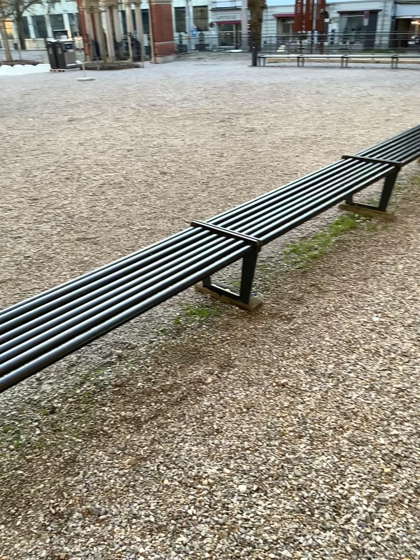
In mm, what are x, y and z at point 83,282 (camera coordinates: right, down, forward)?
(-646, 42, 2377)

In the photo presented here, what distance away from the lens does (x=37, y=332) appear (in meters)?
1.93

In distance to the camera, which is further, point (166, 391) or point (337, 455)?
point (166, 391)

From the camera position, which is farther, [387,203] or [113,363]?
[387,203]

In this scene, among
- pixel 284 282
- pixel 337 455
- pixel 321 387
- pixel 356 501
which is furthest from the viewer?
pixel 284 282

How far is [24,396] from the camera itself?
230 centimetres

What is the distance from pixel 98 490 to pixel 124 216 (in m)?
3.01

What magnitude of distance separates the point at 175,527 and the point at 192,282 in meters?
1.16

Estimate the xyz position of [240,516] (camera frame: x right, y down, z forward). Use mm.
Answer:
(114, 878, 1679)

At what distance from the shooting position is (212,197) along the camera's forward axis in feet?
15.6

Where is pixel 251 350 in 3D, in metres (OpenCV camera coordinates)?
(0.23, 0.42, 2.56)

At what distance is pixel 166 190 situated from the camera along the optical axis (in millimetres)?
4945

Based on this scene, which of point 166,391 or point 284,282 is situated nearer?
point 166,391

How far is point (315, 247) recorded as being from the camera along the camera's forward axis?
3688 mm

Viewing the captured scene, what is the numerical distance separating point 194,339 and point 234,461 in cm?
90

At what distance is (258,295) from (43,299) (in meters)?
1.41

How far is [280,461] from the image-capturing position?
1875 millimetres

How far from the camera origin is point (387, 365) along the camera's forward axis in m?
2.37

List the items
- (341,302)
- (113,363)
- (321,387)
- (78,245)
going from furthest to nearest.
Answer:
(78,245) > (341,302) > (113,363) > (321,387)

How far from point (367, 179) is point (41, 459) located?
11.1 ft

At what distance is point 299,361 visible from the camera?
2.45 meters

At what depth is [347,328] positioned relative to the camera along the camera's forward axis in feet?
8.84

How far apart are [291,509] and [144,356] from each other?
1.14 meters
